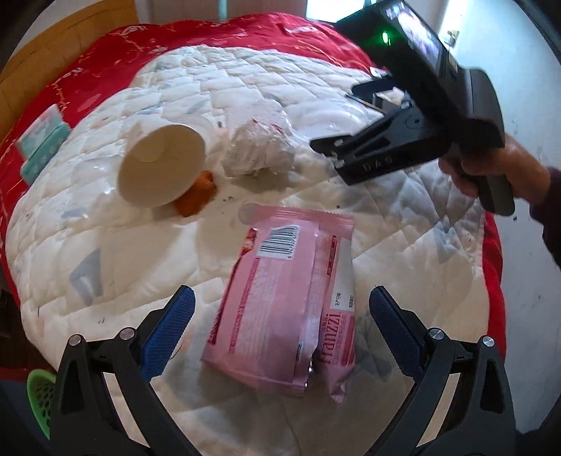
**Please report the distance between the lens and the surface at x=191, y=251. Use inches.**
6.1 in

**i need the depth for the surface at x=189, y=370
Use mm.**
103 mm

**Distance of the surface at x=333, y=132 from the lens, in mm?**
225 mm

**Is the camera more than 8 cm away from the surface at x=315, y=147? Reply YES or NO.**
YES

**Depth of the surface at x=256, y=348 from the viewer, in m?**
0.093 m

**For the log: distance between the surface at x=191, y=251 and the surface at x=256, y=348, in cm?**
9.4 cm

